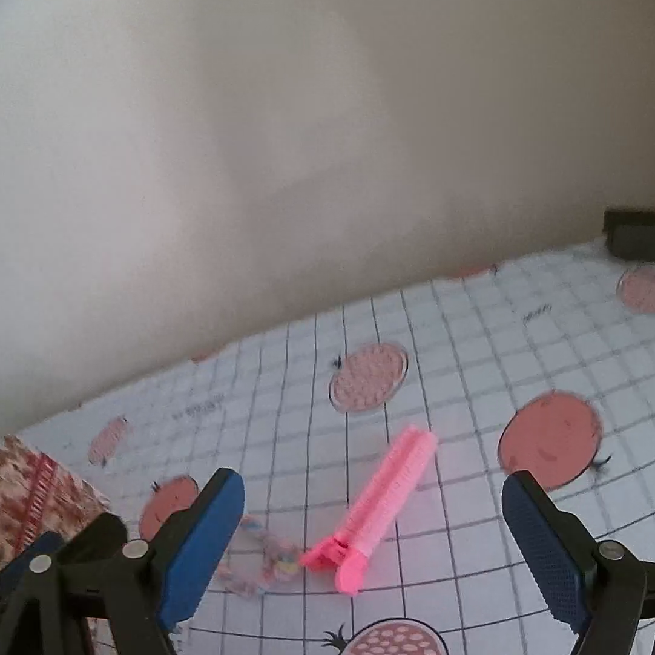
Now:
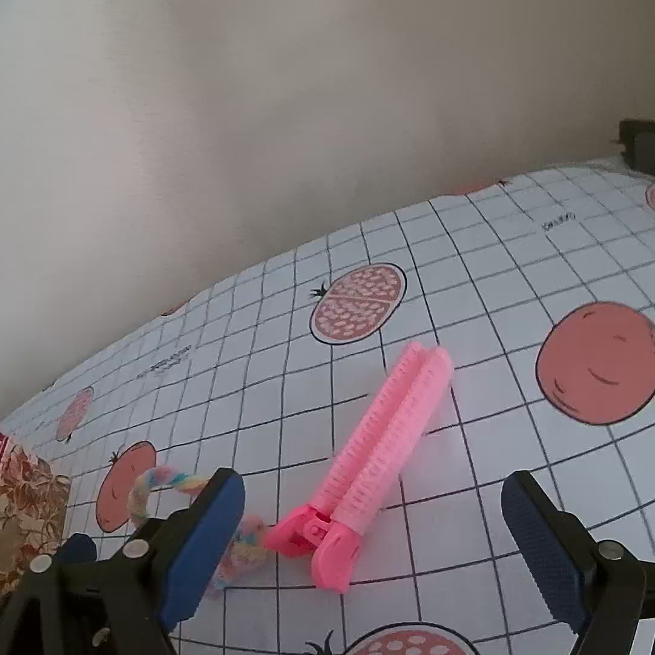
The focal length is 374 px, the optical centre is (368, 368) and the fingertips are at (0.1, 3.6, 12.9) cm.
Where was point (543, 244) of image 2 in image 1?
[520, 335]
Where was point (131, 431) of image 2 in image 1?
[171, 465]
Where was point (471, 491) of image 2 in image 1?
[443, 532]
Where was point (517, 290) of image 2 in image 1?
[493, 378]
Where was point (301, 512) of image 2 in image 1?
[327, 541]
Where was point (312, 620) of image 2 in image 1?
[329, 616]
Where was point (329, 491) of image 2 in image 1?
[347, 527]
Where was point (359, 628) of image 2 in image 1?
[363, 621]
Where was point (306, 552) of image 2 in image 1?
[327, 568]
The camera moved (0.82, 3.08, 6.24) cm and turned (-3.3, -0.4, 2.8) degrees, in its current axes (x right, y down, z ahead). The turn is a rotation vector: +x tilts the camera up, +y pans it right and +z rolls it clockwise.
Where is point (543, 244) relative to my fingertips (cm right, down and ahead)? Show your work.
In image 1: (520, 335)
Lens distortion: too large to triangulate
Depth ~ 20.3 cm
Right of the camera ~ 10.7 cm
Down from the camera ~ -7.7 cm
Offset = (right, down, depth) - fingertips = (10.7, -7.7, 20.3) - (0.1, 3.6, 12.9) = (10.6, -11.3, 7.4) cm
If I closed now, would that point be between the fingertips? no
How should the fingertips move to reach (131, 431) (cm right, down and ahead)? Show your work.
In image 1: (171, 465)
Lens distortion: too large to triangulate
Depth ~ 23.7 cm
Right of the camera ~ -17.8 cm
Down from the camera ~ 4.7 cm
Offset = (right, down, depth) - fingertips = (-17.8, 4.7, 23.7) - (0.1, 3.6, 12.9) = (-17.9, 1.1, 10.8) cm
If I closed now, would that point be between the fingertips? no
